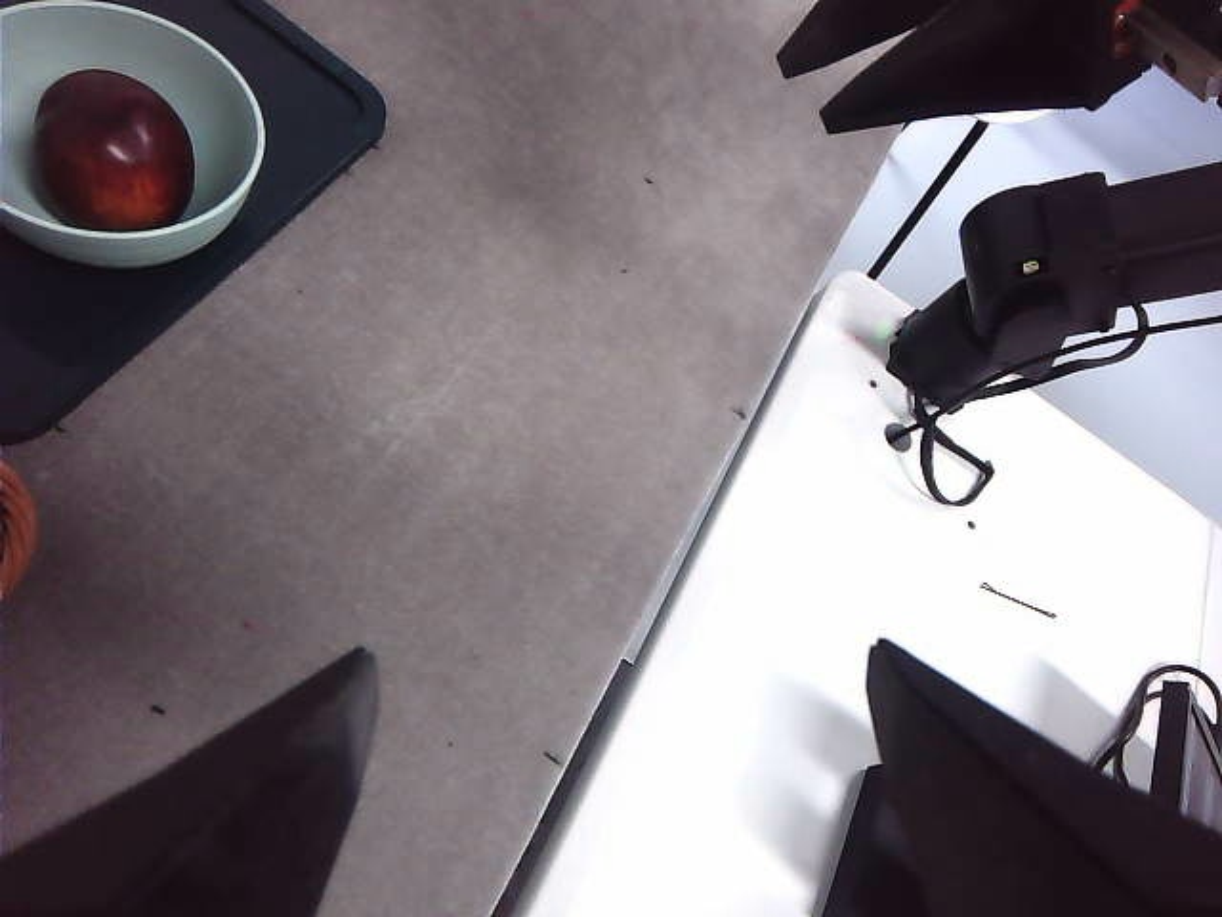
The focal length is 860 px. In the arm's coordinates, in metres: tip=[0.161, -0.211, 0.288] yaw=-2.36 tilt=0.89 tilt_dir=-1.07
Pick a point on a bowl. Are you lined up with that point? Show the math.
Bowl: at (52, 39)
Where the gripper would land if it went straight down: (409, 832)
Error right in the picture ~ -0.193 m
Error up in the picture ~ 0.302 m
Picture right, in the arm's axes = (cos(yaw), sin(yaw)) = (cos(-2.36), sin(-2.36)) = (-0.710, -0.704)
Picture up, in the arm's axes = (-sin(yaw), cos(yaw)) = (0.704, -0.710)
Move = error right * picture right + error up * picture up = -0.193 * (-0.710, -0.704) + 0.302 * (0.704, -0.710) = (0.350, -0.079) m
Goal = tip + move = (0.161, -0.211) + (0.350, -0.079) = (0.511, -0.290) m
Length of the move = sqrt(0.350**2 + (-0.079)**2) = 0.359 m
Lined up (within 0.02 m)? 0.359 >= 0.02, so no
